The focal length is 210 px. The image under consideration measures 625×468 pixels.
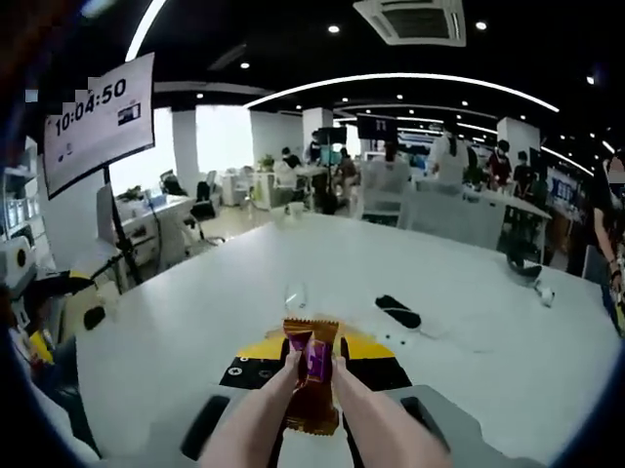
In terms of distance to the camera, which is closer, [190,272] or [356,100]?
[190,272]

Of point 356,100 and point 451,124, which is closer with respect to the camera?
point 451,124

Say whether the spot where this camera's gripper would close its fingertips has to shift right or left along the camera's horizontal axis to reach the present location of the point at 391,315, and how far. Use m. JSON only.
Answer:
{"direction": "right", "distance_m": 0.147}

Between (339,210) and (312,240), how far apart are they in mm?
3175

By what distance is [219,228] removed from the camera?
10.496 ft

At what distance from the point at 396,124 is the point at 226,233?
297.3cm

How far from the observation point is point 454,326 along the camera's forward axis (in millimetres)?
346

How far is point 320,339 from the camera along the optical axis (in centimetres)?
11.9

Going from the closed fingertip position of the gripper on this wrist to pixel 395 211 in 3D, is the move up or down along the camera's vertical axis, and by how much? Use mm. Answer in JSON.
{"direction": "up", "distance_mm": 355}

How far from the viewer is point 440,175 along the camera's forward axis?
180.9 centimetres

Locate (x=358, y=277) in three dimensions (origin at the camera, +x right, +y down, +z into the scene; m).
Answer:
(0.115, 0.097, 0.549)

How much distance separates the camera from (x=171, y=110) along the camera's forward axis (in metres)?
3.047

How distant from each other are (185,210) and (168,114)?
3.226 m

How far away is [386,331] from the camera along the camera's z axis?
0.368 metres

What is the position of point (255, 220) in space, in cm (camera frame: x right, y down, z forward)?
(-105.6, -36.1, 345.9)

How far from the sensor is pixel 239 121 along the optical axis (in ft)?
15.139

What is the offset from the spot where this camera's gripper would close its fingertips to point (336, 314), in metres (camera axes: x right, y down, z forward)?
(0.032, 0.102, 0.297)

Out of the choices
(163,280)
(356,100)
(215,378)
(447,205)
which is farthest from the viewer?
(356,100)

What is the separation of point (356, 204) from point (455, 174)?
113.5cm

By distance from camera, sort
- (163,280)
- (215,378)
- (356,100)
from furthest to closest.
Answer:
1. (356,100)
2. (163,280)
3. (215,378)

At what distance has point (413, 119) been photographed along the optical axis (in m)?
4.906

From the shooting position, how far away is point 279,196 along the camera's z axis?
3.918 m

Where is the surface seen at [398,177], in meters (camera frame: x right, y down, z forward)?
(0.814, -0.631, 1.860)

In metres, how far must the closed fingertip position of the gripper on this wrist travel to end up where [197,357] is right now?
0.340

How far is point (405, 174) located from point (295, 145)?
5.229 m

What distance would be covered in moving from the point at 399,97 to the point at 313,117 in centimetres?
278.0
